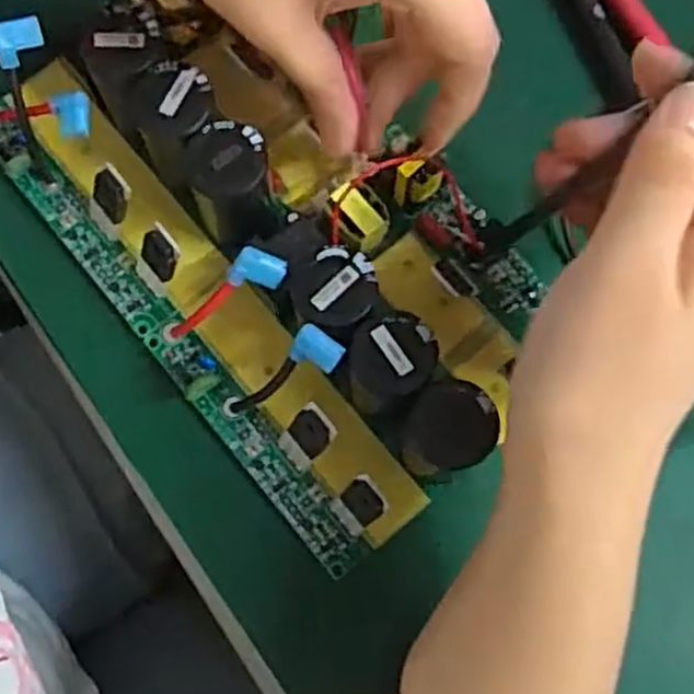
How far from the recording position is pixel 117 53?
0.296 metres

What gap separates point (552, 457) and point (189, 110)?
0.174 metres

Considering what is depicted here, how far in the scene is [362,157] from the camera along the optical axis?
12.57 inches

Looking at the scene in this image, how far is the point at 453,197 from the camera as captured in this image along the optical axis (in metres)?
0.339

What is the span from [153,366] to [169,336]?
14 millimetres

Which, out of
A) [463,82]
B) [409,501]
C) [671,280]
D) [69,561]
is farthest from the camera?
[69,561]

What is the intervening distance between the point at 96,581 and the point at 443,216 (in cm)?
31.7

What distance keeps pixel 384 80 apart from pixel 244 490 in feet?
0.532

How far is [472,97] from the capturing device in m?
0.285

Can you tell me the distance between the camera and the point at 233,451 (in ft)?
1.031

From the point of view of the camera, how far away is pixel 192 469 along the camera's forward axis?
320 millimetres

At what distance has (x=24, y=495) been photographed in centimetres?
46.1

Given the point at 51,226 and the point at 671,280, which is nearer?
the point at 671,280

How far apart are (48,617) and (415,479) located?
0.273m

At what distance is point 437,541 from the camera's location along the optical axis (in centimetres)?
30.5

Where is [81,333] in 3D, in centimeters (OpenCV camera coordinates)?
(-10.9, -0.6, 33.1)

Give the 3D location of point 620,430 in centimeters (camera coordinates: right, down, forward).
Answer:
(7.2, 2.2, 21.7)

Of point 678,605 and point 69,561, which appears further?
point 69,561

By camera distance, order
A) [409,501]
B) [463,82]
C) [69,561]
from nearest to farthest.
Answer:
[463,82]
[409,501]
[69,561]

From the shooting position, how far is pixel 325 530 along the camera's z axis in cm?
30.6

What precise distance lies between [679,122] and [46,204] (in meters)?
0.240

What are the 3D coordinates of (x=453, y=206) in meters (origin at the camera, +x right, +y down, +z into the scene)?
(0.044, -0.058, 0.339)

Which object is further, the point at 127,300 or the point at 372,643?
the point at 127,300
